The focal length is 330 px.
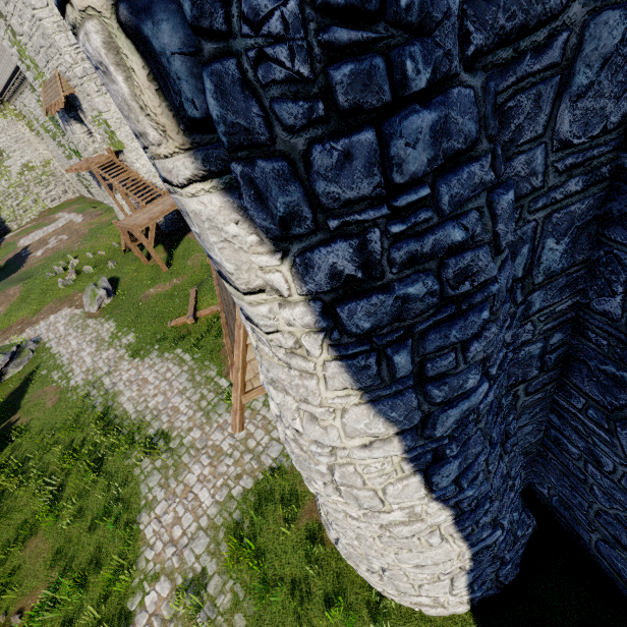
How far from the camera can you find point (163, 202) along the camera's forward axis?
20663mm

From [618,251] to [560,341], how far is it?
1351 millimetres

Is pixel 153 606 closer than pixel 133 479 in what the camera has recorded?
Yes

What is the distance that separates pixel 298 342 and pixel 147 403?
12044 millimetres

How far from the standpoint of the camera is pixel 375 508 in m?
3.67

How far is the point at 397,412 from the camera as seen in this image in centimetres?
287

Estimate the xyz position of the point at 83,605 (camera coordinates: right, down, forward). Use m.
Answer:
(-5.55, 7.05, 7.84)

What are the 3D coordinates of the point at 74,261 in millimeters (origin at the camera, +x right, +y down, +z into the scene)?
(-18851, -4140, 25503)

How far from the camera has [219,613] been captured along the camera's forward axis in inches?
272

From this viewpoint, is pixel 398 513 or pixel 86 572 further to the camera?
pixel 86 572

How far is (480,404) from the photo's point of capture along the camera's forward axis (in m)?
3.48

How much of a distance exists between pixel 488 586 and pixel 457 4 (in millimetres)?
7893

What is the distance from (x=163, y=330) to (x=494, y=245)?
16.0 metres

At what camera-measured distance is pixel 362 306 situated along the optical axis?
7.34 ft

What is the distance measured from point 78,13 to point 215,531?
381 inches

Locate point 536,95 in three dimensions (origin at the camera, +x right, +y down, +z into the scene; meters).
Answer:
(1.44, -1.41, 2.11)

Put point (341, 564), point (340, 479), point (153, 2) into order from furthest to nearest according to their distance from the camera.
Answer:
1. point (341, 564)
2. point (340, 479)
3. point (153, 2)

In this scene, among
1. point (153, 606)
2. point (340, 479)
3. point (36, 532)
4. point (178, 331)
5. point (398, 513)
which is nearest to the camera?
point (340, 479)

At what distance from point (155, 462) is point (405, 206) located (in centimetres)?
1136

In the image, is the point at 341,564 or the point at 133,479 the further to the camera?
the point at 133,479

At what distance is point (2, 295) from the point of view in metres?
24.7

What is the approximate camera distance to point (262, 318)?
8.11 ft

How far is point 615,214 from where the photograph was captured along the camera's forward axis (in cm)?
286
